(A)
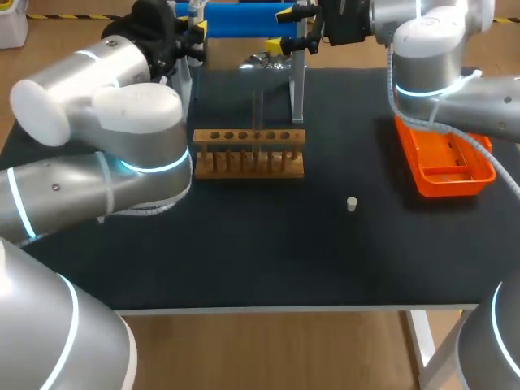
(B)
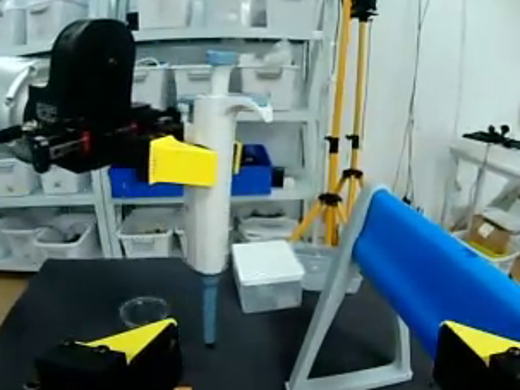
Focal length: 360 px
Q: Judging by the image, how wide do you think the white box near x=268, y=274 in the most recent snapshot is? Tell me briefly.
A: Approximately 4.4 inches.
